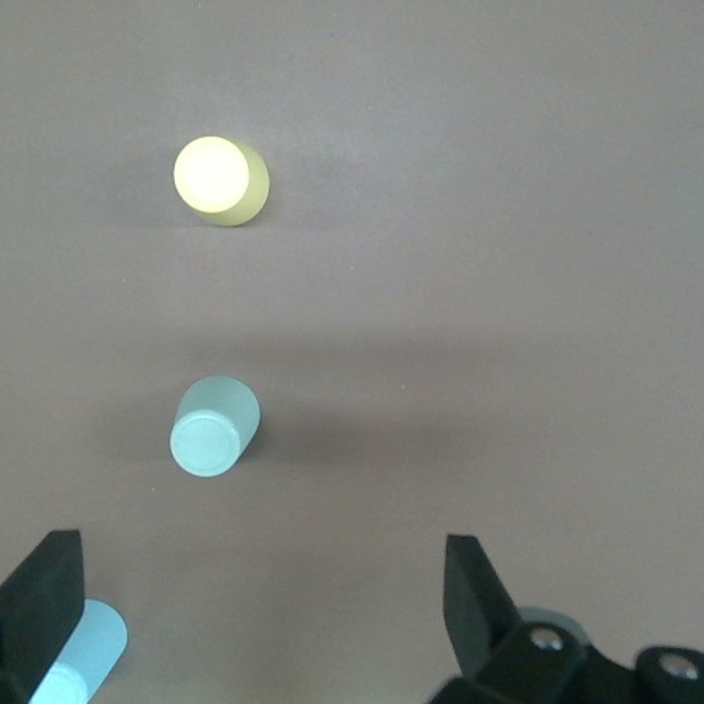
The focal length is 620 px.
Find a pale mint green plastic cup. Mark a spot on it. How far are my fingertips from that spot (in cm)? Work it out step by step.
Where the fingertips would meet: pixel (270, 548), depth ≈ 16.4 cm
Pale mint green plastic cup: pixel (216, 425), depth ≈ 48.8 cm
Forward = object depth - fingertip depth = 48.8 - 16.4 = 32.4 cm
Right of the fingertips ≈ -6.4 cm
Down from the fingertips ≈ 2.0 cm
Distance = √(forward² + right² + down²) = √(32.4² + (-6.4)² + 2.0²) = 33.1 cm
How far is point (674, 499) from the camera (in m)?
0.580
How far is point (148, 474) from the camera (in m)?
0.584
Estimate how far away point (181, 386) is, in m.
0.570
